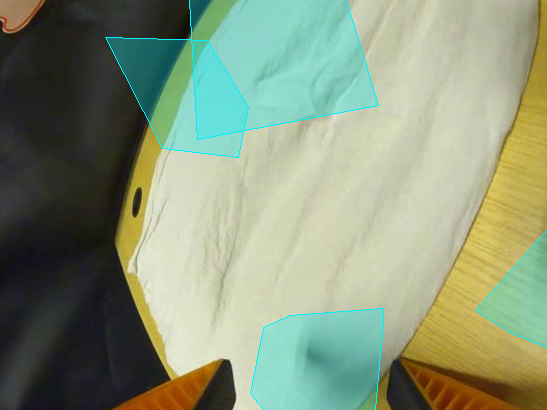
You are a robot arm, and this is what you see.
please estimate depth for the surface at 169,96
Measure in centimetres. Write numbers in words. Fifty-three centimetres.
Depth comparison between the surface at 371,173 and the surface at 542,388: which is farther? The surface at 371,173.
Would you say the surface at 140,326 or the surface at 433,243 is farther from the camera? The surface at 140,326.
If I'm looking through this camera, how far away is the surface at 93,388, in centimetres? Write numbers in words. Fifty-five centimetres.
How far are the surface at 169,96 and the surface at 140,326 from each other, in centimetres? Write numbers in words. Fifty-two centimetres.
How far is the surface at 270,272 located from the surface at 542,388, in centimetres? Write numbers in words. Sixteen centimetres.
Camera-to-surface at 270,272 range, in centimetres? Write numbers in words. Nineteen centimetres.
